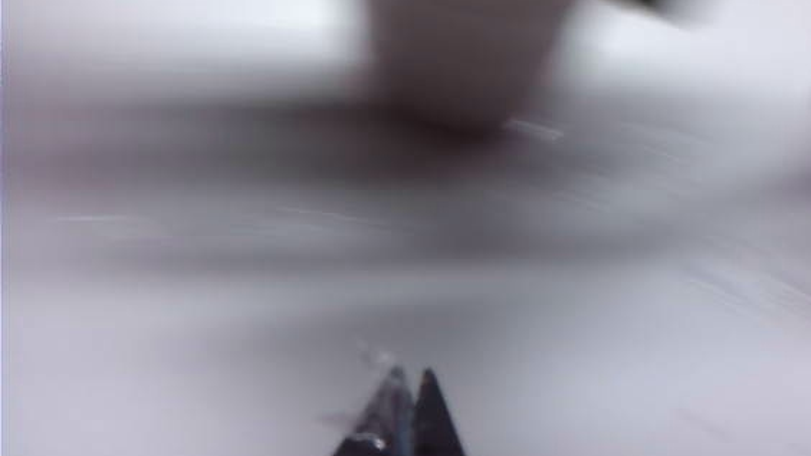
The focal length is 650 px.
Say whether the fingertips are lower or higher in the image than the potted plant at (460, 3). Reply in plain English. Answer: In the image, the fingertips appear lower than the potted plant at (460, 3).
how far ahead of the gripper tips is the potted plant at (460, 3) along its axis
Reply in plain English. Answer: The approach-axis offset between the TCP and the potted plant at (460, 3) is 8.1in.
